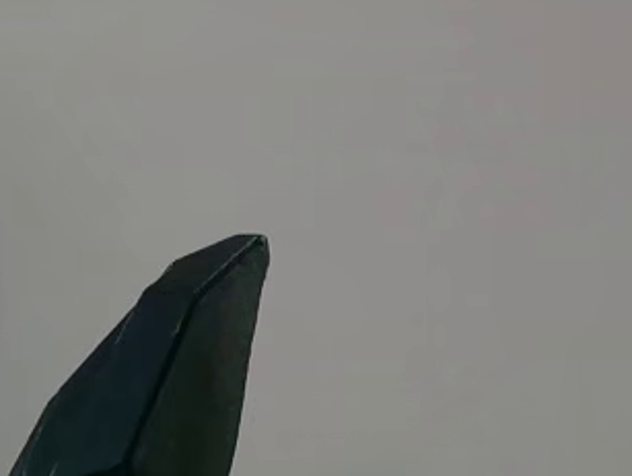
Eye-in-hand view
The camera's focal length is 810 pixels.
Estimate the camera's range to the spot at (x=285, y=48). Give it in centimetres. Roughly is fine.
29 centimetres.
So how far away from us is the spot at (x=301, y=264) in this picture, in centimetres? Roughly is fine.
21 centimetres.
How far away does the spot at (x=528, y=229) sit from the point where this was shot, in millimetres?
221 millimetres.
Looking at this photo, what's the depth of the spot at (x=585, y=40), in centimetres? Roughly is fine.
29 centimetres.
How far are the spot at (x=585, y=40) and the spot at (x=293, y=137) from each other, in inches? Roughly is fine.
5 inches.
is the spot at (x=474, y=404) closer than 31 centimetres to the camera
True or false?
True.
